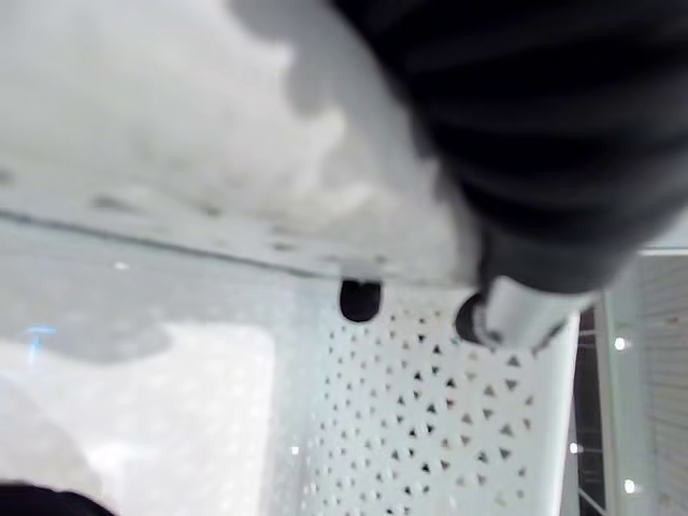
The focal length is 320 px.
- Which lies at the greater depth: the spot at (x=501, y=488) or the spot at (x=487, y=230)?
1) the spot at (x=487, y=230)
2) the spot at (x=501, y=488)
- 2)
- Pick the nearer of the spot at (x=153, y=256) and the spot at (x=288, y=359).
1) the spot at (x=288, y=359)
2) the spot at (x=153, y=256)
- 2)
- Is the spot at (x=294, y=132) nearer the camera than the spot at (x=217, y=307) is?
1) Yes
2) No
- 1)
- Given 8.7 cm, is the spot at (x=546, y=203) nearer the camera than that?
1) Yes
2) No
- 1)
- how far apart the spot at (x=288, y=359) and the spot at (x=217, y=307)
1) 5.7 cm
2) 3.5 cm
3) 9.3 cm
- 1)
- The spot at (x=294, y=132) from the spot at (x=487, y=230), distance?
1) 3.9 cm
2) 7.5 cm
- 1)
